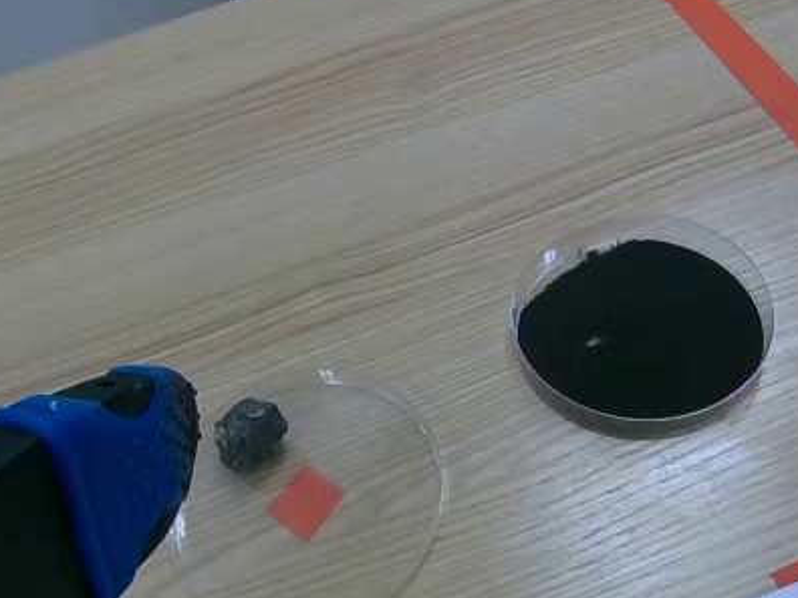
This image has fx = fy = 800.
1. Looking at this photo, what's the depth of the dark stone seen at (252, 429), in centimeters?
26 centimeters
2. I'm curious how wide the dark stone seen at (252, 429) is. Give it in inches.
1 inch
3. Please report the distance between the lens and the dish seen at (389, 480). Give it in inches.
10 inches
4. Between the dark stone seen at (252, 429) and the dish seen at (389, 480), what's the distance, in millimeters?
48 millimeters
